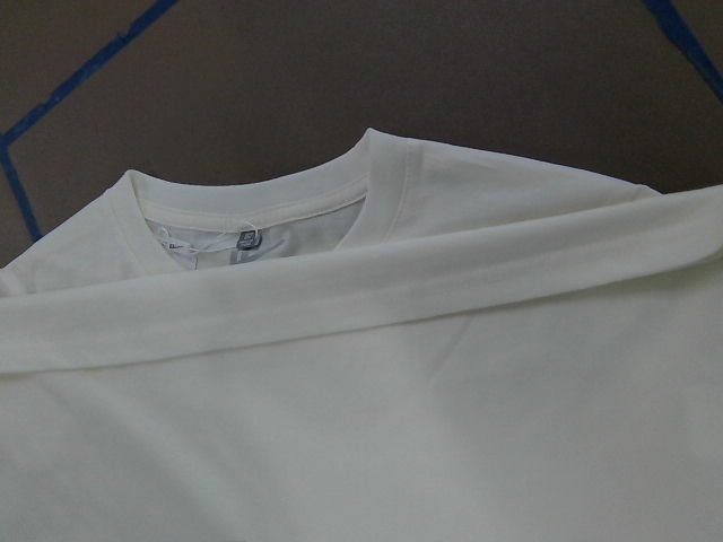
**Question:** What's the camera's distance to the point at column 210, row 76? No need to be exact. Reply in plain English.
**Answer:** The scene depth at the point at column 210, row 76 is 32 cm.

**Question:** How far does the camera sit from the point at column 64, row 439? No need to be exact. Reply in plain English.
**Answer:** The camera is separated from the point at column 64, row 439 by 35 cm.

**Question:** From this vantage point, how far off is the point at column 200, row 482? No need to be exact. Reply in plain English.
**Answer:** The point at column 200, row 482 has a depth from the camera of 32 cm.

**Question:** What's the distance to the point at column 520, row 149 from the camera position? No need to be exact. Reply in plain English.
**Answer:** The distance from the camera to the point at column 520, row 149 is 27 cm.

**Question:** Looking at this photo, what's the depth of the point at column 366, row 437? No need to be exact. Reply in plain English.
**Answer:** In this image, the depth of the point at column 366, row 437 is roughly 29 cm.

